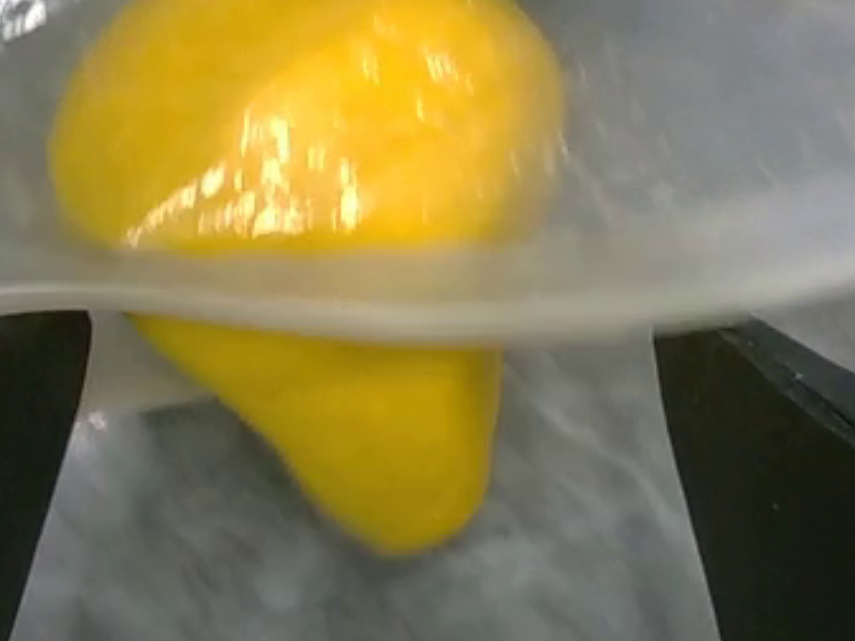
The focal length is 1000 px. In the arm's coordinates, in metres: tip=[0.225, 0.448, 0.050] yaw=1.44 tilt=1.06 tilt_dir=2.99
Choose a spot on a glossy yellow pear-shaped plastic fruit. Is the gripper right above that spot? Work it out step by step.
Glossy yellow pear-shaped plastic fruit: at (304, 128)
Where the gripper would land: (365, 306)
Offset right in the picture: about -0.008 m
Offset up in the picture: about 0.020 m
Picture right, in the arm's axes = (cos(yaw), sin(yaw)) = (cos(1.44), sin(1.44)) = (0.130, 0.991)
Picture up, in the arm's axes = (-sin(yaw), cos(yaw)) = (-0.991, 0.130)
Move = offset right * picture right + offset up * picture up = -0.008 * (0.130, 0.991) + 0.020 * (-0.991, 0.130) = (-0.021, -0.005) m
Target = tip + move = (0.225, 0.448) + (-0.021, -0.005) = (0.204, 0.443) m
Length of the move = sqrt((-0.021)^2 + (-0.005)^2) = 0.022 m
Lined up (within 0.02 m)? 0.022 >= 0.02, so no
